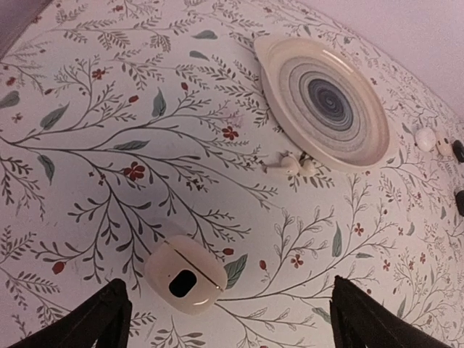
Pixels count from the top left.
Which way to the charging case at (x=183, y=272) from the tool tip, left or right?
left
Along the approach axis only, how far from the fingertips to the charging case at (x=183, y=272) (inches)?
1.6 in
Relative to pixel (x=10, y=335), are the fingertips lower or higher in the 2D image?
higher
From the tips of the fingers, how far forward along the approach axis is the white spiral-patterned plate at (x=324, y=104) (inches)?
8.3 in
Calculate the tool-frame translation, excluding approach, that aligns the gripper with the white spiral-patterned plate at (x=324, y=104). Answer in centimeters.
10.9 cm right / 4.1 cm up
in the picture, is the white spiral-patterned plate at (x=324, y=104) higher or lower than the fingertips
higher
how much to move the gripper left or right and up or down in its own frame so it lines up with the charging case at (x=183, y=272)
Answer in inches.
1.2 in left / 1.3 in down
